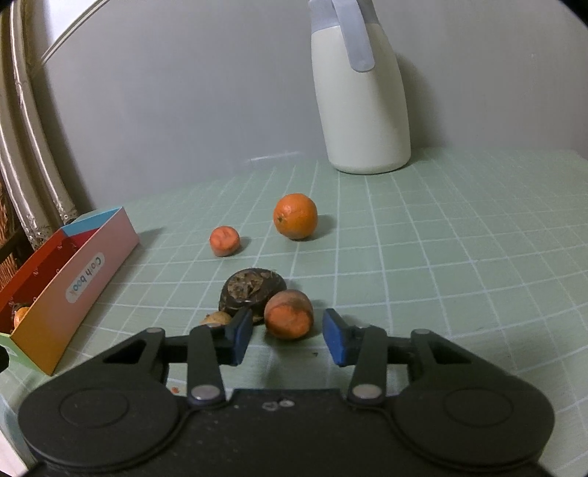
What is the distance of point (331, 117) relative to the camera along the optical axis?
0.337 metres

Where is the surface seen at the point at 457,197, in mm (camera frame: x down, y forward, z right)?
(-59, 262, 192)

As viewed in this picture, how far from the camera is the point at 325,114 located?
1.132 feet

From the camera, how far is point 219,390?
0.057 metres

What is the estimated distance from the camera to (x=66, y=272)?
21.0 cm

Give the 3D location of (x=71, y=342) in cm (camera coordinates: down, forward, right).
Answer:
(9.4, 20.2, -21.9)

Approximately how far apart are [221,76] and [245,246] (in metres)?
0.366

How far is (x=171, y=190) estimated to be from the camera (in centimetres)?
54.0

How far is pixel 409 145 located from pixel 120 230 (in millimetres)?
419

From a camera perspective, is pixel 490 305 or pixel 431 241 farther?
pixel 431 241

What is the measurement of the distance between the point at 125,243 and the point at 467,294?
37.7cm

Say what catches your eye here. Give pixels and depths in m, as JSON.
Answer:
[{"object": "white thermos jug", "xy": [362, 95], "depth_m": 0.292}, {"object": "green gridded table", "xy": [459, 257], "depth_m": 0.189}, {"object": "bruised orange-red fruit", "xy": [289, 314], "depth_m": 0.152}, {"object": "dark brown fruit", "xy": [254, 290], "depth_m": 0.177}, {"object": "small red fruit", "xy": [224, 240], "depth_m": 0.262}, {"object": "orange", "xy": [295, 217], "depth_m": 0.239}]

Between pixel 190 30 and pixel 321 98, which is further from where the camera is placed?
pixel 190 30

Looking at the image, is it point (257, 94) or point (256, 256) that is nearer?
point (256, 256)

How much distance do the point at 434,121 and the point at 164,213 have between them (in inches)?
19.74

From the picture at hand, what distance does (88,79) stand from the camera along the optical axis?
450 mm

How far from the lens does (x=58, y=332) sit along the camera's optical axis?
0.597 ft

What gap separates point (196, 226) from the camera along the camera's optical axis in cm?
35.0
